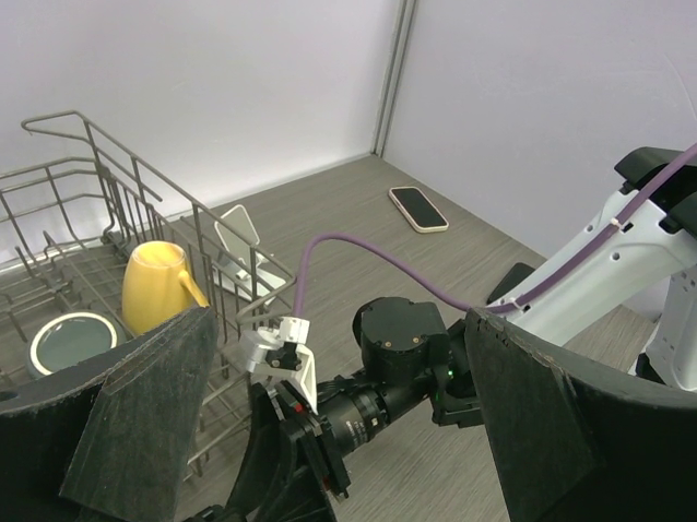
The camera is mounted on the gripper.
Point 340,365 and point 331,47: which one is nearer to the camera? Answer: point 340,365
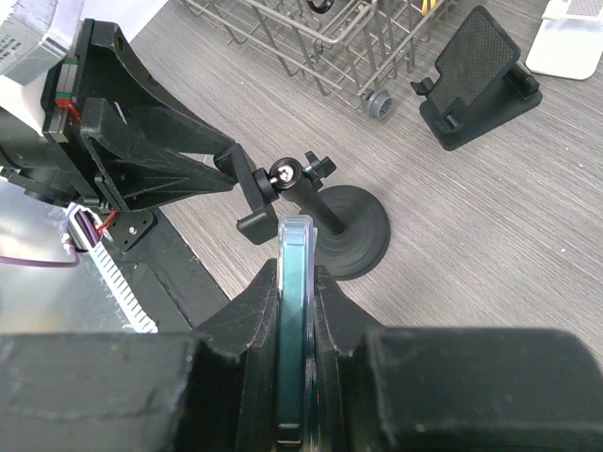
Point 255,269 and point 448,291: which one is nearer to the camera? Answer: point 448,291
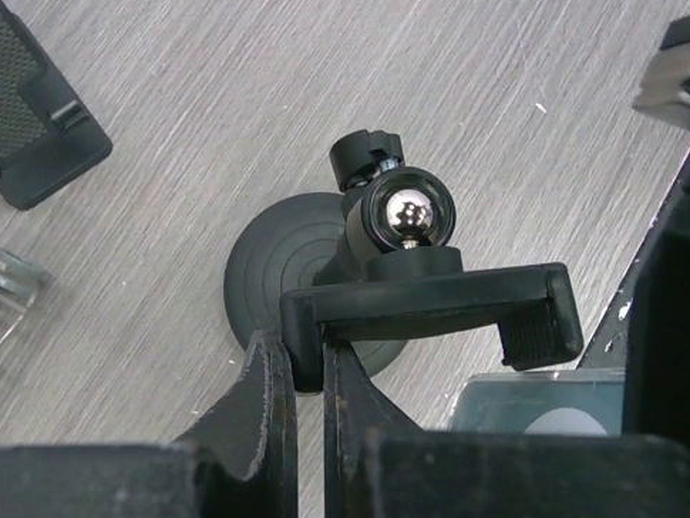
Point 394,440 and point 663,170: which one is nearer to the camera? Answer: point 394,440
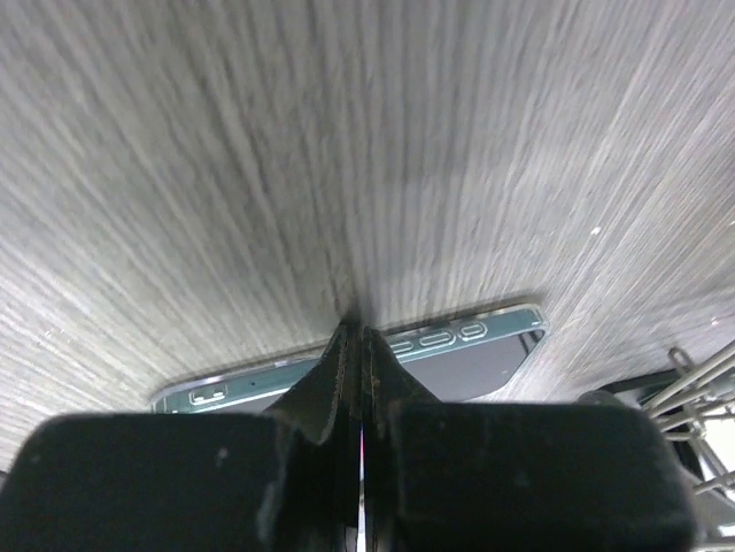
Point 110,240 and point 644,388: which one is nearer to the camera? Answer: point 110,240
